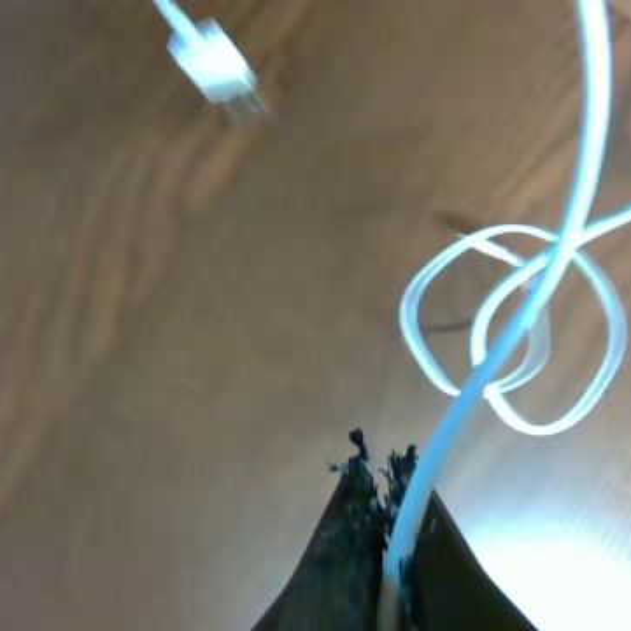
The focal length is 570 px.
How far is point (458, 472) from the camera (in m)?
0.361
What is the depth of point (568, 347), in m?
0.372
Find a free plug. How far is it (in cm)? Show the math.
Location: (211, 63)
Opposite edges: (186, 74), (231, 37)
Apparent size = sqrt((231 - 186)^2 + (74 - 37)^2) = 58 px
Actual size: about 3.8 cm
Depth = focal length * actual size / apparent size = 570 * 3.8 / 58 = 37.3 cm
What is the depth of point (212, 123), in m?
0.368
